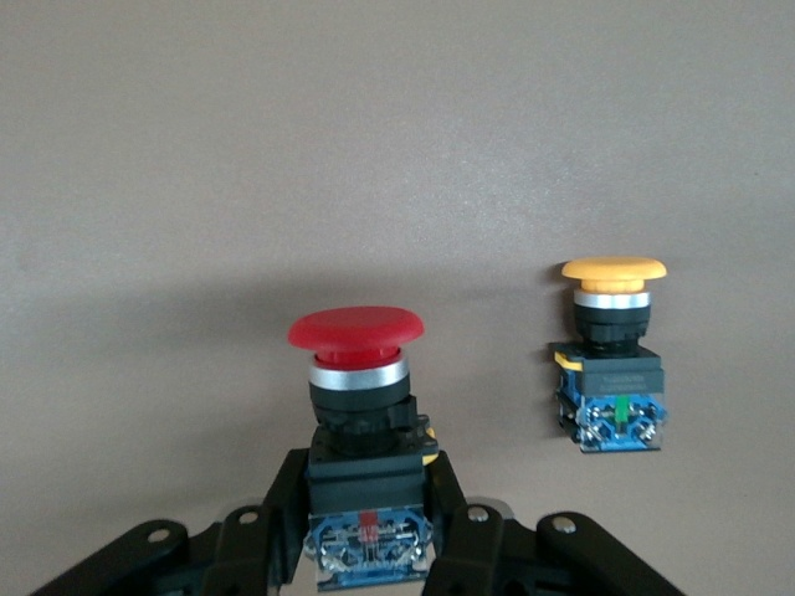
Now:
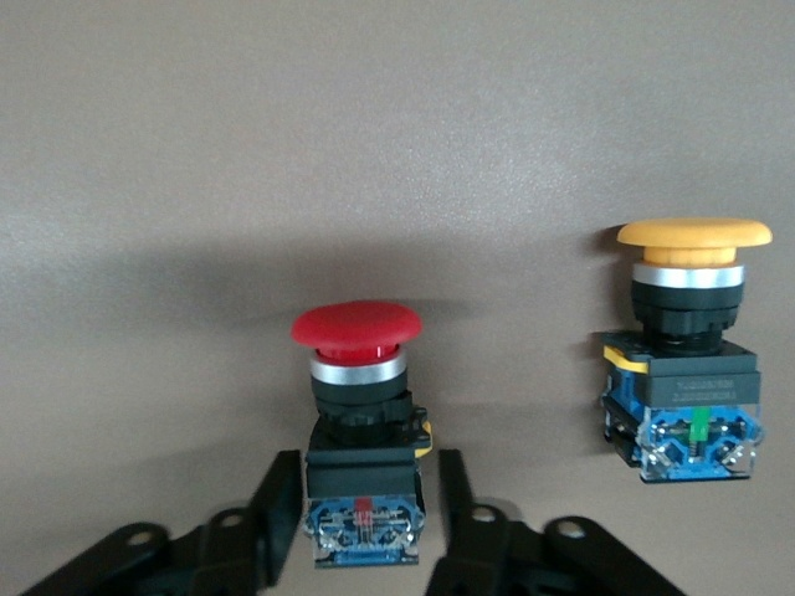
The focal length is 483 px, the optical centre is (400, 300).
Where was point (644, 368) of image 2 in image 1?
[579, 366]
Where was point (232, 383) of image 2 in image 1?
[273, 380]
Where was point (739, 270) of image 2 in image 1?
[646, 295]
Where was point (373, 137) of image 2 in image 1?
[382, 196]
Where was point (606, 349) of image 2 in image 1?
[556, 354]
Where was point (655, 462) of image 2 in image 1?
[591, 438]
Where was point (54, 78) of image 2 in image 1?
[149, 154]
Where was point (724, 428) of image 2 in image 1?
[640, 412]
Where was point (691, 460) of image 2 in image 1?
[617, 435]
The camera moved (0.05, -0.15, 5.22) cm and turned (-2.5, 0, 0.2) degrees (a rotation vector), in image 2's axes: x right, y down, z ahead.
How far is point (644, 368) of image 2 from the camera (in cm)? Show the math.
Match in image 1: (579, 366)
Lens distortion: small
With the camera's turn undone = (579, 366) rotated by (2.5, 0, -0.2) degrees = (578, 344)
Shift in x = 578 - 644 = -66 px
Pixels from centre = 578 - 400 = 178 px
Depth = (focal length * move right - pixels from centre * move ahead) / shift = (483 * 0.05 - 178 * 5.22) / (-66) = (24.15 - 929.16) / (-66) = -905.01 / (-66) = 13.7 cm
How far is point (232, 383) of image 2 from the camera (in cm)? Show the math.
Match in image 1: (273, 380)
Lens distortion: small
With the camera's turn undone = (273, 380) rotated by (2.5, 0, -0.2) degrees = (274, 359)
Shift in x = 274 - 232 = 42 px
Pixels from centre = 274 - 400 = -126 px
Depth = (focal length * move right - pixels from centre * move ahead) / shift = (483 * 0.05 - (-126) * 5.22) / 42 = (24.15 - (-657.72)) / 42 = 681.87 / 42 = 16.2 cm
